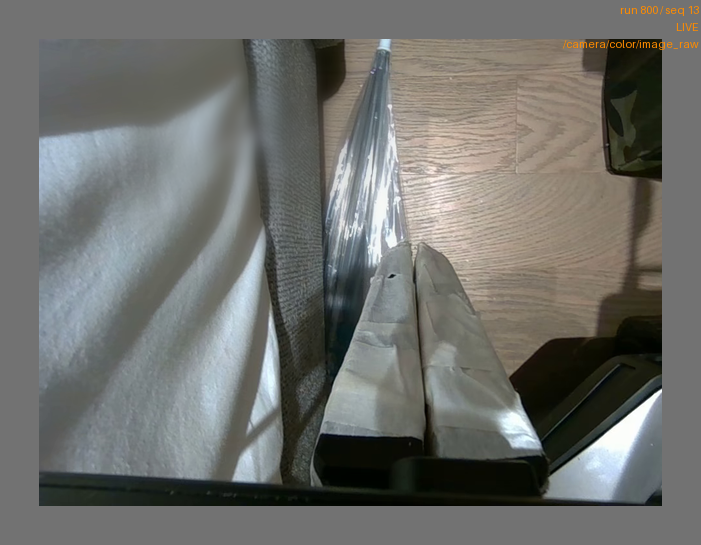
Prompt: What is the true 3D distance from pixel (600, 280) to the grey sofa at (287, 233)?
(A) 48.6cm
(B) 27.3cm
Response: A

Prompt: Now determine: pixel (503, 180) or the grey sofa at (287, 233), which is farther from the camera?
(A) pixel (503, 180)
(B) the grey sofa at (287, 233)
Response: A

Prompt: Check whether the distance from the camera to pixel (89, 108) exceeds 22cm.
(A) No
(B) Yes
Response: A

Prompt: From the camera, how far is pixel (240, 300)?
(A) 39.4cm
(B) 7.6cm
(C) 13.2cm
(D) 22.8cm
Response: D

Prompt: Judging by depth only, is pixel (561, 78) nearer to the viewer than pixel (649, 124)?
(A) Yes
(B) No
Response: B

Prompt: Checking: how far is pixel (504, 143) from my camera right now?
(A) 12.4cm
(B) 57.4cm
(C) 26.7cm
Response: B

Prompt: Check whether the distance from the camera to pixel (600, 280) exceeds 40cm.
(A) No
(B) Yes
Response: B

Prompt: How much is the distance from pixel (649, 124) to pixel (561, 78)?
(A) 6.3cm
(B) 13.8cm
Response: B

